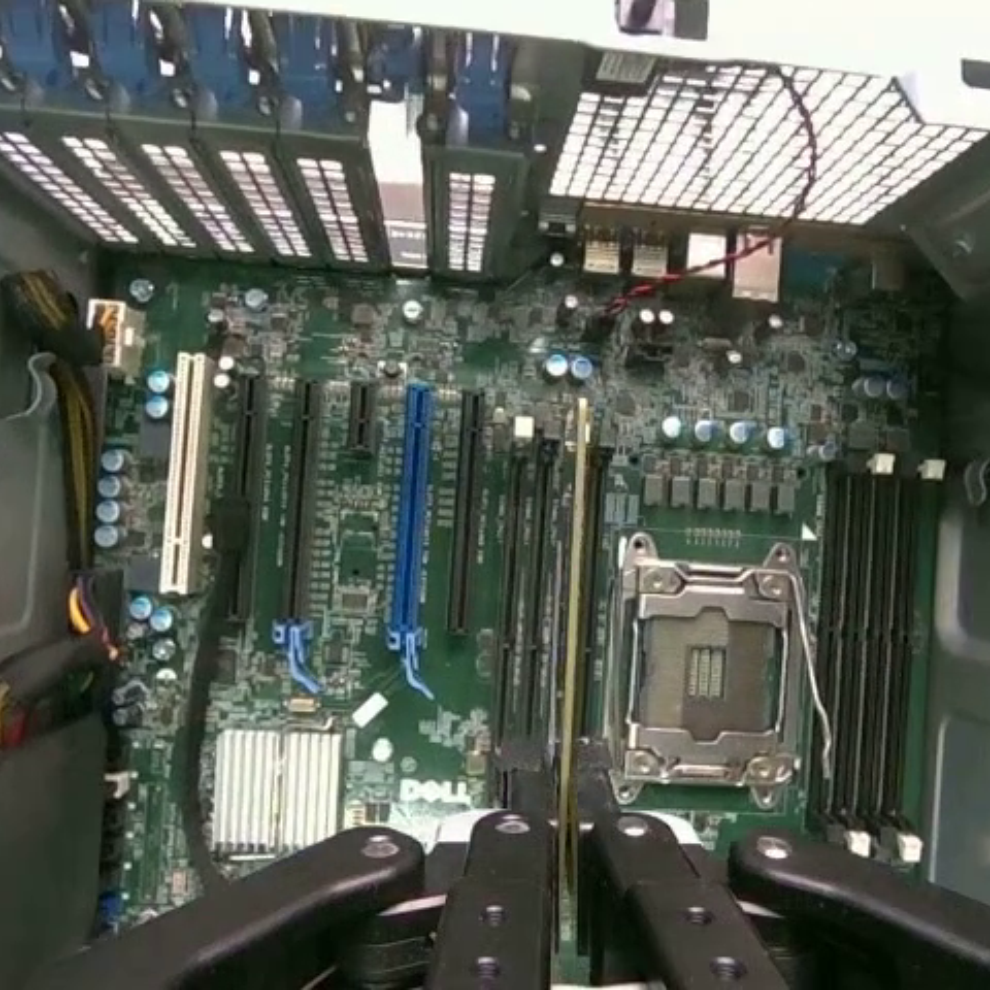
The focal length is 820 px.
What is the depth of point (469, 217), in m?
0.25
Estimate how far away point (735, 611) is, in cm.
31.1
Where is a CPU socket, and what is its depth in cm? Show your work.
Location: (706, 648)
Opposite edges: (700, 785), (712, 564)
Span in the image = √((712 − 700)² + (785 − 564)²) = 221 px
Physical span ≈ 8.4 cm
Depth = focal length × physical span / span in the image = 820 × 8.4 / 221 = 31.2 cm
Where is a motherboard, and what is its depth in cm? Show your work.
Location: (450, 526)
Opposite edges: (129, 591), (919, 577)
Span in the image = √((919 − 129)² + (591 − 577)²) = 790 px
Physical span ≈ 30.2 cm
Depth = focal length × physical span / span in the image = 820 × 30.2 / 790 = 31.3 cm
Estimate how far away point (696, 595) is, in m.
0.31
